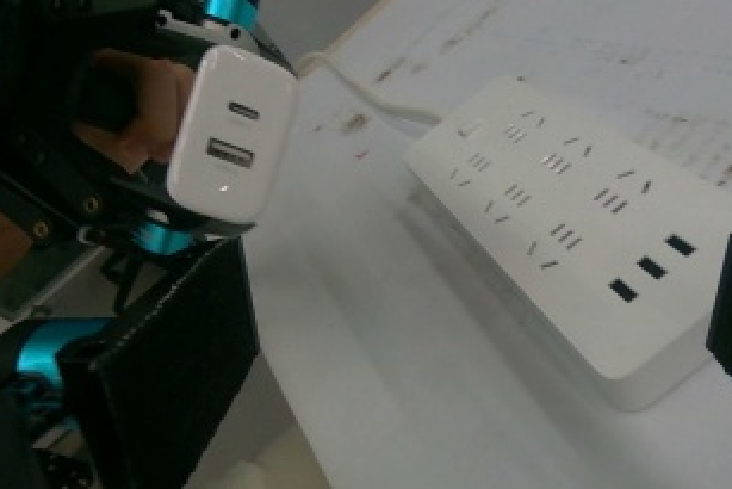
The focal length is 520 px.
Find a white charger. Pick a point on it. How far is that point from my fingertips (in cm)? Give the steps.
Where the fingertips would meet: at (481, 315), depth ≈ 11.2 cm
White charger: at (242, 101), depth ≈ 14.6 cm
Forward = object depth − fingertip depth = 14.6 − 11.2 = 3.4 cm
Right of the fingertips ≈ -6.5 cm
Down from the fingertips ≈ -5.9 cm
Distance = √(forward² + right² + down²) = √(3.4² + (-6.5)² + (-5.9)²) = 9.4 cm
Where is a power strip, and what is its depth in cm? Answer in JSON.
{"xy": [599, 225], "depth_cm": 22.5}
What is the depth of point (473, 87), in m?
0.399
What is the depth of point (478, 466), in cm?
22.2
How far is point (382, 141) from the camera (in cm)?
41.8
